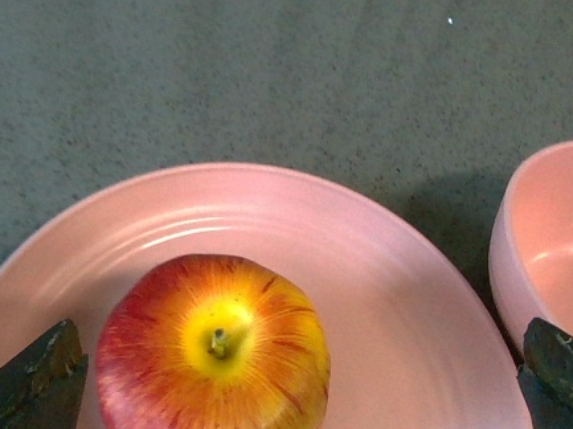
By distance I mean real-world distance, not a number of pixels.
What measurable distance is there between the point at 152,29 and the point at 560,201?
0.858 ft

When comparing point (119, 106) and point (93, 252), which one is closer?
point (93, 252)

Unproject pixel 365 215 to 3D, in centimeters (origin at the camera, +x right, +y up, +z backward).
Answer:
(3.4, 0.0, -23.5)

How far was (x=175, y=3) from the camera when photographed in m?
0.37

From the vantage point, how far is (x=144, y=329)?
0.14m

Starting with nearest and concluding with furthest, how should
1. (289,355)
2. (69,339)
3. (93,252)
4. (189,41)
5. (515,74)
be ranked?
(69,339)
(289,355)
(93,252)
(189,41)
(515,74)

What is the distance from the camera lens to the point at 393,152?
0.999 feet

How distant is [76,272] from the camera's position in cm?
20.3

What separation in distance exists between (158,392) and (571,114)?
333 millimetres

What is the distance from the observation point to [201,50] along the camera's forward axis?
337 millimetres

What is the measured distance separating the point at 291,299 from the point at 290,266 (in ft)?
0.27

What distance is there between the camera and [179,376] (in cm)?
13.1

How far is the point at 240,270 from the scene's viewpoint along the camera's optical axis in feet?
0.51

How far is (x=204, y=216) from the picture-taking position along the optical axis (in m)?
0.23

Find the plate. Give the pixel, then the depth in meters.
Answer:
(405, 355), 0.214 meters

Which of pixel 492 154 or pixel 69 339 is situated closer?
pixel 69 339

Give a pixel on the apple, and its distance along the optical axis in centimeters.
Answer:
(215,380), 13.3 centimeters

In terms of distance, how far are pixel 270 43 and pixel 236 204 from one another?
0.16m

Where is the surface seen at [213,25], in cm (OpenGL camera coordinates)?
(-5.0, 12.9, -35.8)
